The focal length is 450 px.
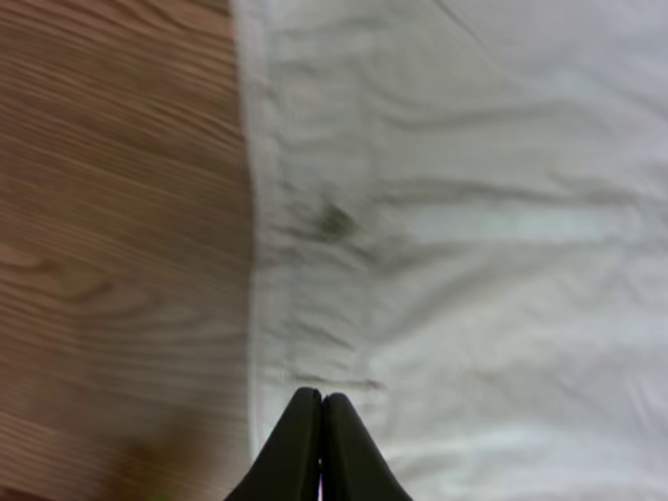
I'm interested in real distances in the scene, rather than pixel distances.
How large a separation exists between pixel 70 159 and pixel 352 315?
179mm

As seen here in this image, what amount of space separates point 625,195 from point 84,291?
305 mm

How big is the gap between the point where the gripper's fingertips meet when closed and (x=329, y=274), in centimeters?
15.5

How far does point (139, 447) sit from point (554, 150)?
31.1 cm

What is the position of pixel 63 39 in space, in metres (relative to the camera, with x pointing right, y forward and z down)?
(-0.140, 0.229, -0.109)

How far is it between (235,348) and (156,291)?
0.058 meters

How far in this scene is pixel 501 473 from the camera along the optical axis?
262 mm

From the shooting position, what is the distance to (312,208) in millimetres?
242

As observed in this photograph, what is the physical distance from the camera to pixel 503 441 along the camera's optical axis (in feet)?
0.857

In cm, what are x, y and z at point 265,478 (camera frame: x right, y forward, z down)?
(-0.9, 5.9, 3.0)

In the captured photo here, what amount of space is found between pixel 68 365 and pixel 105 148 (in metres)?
0.143

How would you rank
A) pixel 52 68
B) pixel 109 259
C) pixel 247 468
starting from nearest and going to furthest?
pixel 52 68
pixel 109 259
pixel 247 468

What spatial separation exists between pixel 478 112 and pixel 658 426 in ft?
0.684

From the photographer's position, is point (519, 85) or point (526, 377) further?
point (526, 377)

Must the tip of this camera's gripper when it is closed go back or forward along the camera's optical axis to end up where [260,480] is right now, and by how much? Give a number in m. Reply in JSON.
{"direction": "back", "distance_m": 0.037}

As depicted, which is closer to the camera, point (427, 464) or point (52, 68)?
point (52, 68)

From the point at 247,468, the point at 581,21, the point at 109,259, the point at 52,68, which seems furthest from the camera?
the point at 247,468

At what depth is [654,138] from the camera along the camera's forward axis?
222mm

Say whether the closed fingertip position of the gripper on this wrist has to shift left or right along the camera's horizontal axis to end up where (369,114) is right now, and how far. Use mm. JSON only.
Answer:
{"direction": "right", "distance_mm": 21}

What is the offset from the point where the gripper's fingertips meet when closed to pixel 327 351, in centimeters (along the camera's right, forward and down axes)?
(-0.1, 16.3, 2.4)

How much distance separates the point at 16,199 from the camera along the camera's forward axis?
0.254 meters

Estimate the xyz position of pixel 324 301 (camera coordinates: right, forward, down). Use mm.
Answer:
(-5, 252, 28)

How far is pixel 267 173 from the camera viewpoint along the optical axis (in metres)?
0.239

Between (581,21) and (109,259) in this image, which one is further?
(109,259)

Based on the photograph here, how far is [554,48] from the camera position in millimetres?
215

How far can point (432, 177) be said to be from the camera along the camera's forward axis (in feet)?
0.765

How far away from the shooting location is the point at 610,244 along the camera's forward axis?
0.236 metres
